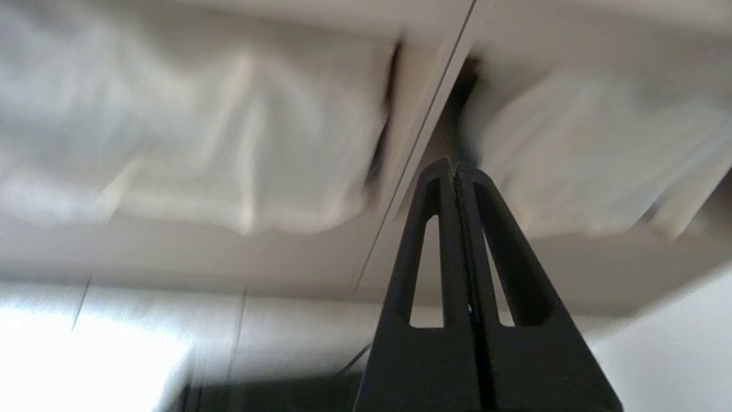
Operator: Give me the depth of point x=114, y=93. In metres, please.
Robot: around 0.748 meters
Operator: What's the camera's distance to point x=187, y=187? In metres, please.
Robot: around 0.820 meters
Operator: Which is nearer to the camera, would you say: point x=585, y=5 or point x=251, y=182?
Robot: point x=585, y=5
Operator: Let me know the depth of point x=120, y=84. In metres, please.
Robot: around 0.736 meters
Operator: Tell me if point x=520, y=140 is nearer to the camera than 1 meter.
Robot: yes
Operator: How far does the camera sit from point x=99, y=142? In metres, please.
Robot: around 0.808 meters
Operator: How far do you reckon point x=114, y=93 is from point x=251, y=182? In metres, please.
Robot: around 0.229 meters
